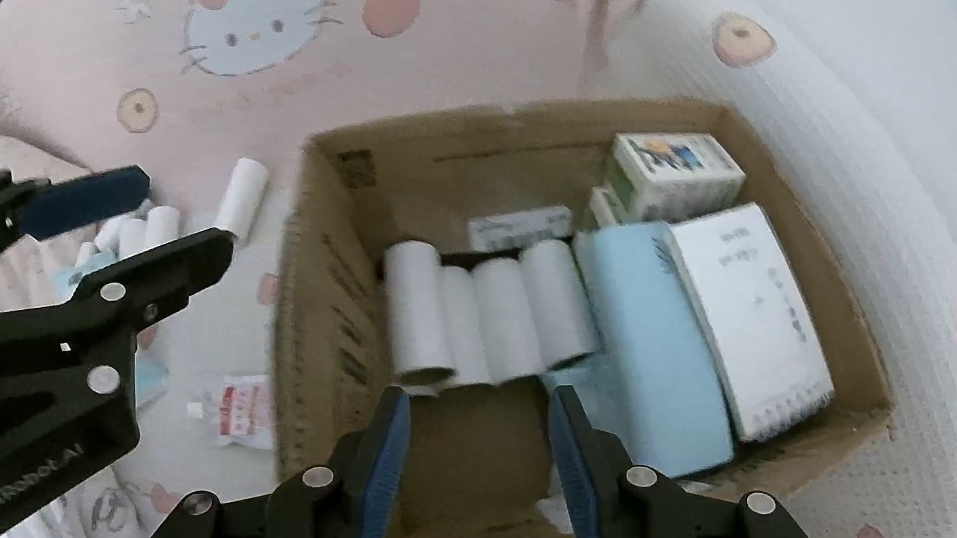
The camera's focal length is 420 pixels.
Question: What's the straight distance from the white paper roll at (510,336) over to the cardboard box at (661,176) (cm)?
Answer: 15.3 cm

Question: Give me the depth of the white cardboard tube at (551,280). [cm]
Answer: 31.0 cm

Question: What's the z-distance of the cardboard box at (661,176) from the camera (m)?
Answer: 0.229 m

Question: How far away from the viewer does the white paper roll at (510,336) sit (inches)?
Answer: 11.8 in

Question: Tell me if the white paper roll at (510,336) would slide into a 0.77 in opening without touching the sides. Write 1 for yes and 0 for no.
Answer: 0

